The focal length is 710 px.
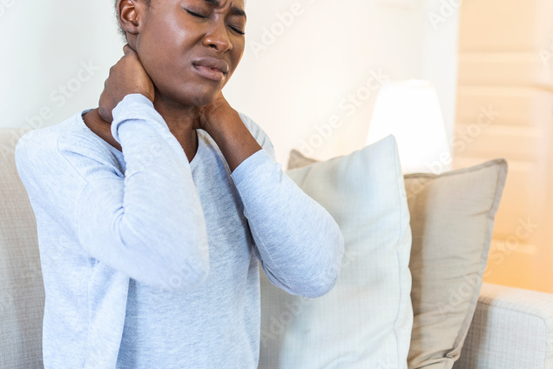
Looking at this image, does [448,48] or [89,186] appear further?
[448,48]

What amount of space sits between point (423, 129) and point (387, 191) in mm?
797

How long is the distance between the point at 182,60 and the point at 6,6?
0.59 m

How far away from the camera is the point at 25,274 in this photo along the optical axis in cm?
108

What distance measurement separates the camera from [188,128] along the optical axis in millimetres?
989

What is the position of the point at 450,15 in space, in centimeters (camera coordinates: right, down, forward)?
(62, -60, 251)

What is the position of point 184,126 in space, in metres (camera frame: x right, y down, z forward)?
(-0.13, -0.08, 0.98)

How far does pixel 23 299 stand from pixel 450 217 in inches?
29.1

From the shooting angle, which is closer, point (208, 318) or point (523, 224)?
point (208, 318)

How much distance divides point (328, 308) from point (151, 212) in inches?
19.0

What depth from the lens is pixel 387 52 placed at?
92.4 inches

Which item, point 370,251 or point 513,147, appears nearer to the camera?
point 370,251

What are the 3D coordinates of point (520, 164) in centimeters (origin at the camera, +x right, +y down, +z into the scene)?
(111, -9, 329)

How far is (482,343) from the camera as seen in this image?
1.35 m

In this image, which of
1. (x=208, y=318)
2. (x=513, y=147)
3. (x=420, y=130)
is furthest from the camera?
(x=513, y=147)

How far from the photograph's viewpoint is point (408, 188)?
4.39 feet

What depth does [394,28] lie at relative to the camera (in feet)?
7.72

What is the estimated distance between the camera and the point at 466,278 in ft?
4.17

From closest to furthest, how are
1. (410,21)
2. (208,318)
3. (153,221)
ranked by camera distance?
(153,221) < (208,318) < (410,21)

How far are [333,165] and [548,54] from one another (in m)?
2.30

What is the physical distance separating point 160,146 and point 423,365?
2.18 feet

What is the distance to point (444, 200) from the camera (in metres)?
1.30

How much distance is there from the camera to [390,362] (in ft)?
3.75
